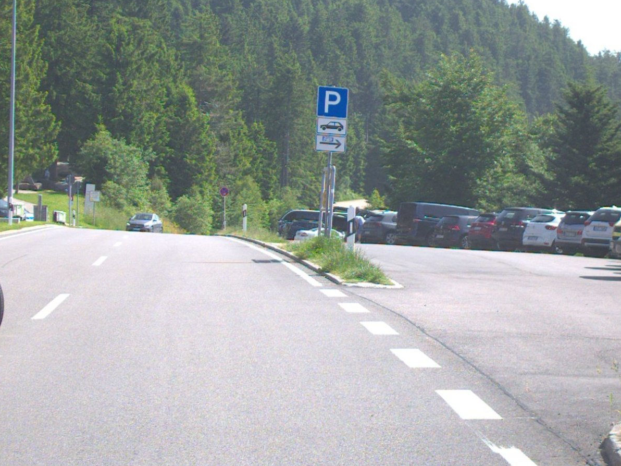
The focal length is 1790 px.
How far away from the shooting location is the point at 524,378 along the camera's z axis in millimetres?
13686

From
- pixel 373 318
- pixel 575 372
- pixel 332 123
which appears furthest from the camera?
pixel 332 123

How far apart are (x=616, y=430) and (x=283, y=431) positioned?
2013 millimetres

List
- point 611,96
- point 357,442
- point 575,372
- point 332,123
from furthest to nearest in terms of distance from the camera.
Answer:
point 611,96 > point 332,123 > point 575,372 > point 357,442

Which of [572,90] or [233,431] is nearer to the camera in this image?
[233,431]

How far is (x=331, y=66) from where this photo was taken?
113 ft

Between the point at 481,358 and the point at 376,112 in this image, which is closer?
the point at 481,358

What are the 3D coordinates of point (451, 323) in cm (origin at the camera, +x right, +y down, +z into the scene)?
(148, 94, 1884)

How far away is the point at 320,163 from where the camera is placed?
3437 centimetres

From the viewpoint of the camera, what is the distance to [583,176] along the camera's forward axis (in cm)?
7730

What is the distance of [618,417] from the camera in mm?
11568

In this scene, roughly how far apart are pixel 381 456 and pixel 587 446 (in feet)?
4.16

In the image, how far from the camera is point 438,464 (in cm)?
961

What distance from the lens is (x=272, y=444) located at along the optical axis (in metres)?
10.2

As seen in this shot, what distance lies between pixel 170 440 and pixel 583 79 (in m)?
69.8

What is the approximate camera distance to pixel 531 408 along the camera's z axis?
11762mm

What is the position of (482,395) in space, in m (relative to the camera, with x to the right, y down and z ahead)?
(1.20, 1.12, 12.48)

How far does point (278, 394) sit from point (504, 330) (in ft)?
19.8

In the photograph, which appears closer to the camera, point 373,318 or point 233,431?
point 233,431

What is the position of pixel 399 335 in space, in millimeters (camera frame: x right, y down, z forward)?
(860, 978, 17221)

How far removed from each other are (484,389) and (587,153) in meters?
65.6

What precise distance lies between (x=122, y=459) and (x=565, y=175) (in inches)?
2743

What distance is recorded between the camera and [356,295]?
76.2 feet
